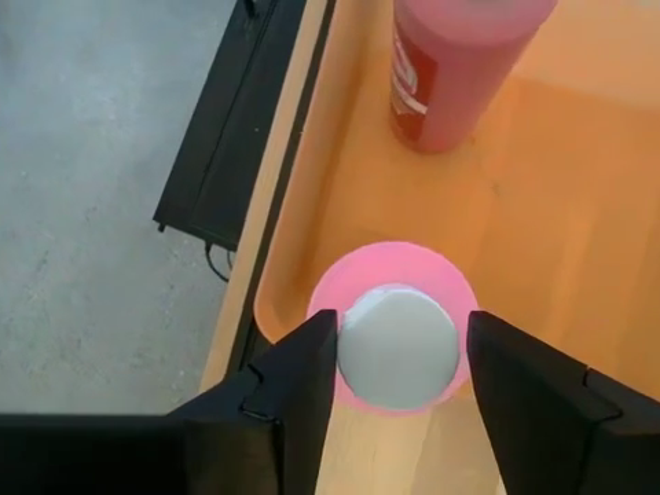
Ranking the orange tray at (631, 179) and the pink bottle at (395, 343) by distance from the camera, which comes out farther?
The orange tray
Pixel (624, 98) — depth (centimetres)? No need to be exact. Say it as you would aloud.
Twenty-four centimetres
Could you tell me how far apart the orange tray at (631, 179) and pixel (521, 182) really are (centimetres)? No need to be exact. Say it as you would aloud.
Six centimetres
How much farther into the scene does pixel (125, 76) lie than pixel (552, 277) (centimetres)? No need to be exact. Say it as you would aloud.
Ninety-five centimetres
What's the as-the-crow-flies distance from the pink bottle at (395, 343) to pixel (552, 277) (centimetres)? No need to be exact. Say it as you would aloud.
Nineteen centimetres
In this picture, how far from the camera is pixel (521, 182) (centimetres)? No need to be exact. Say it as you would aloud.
Twenty-five centimetres
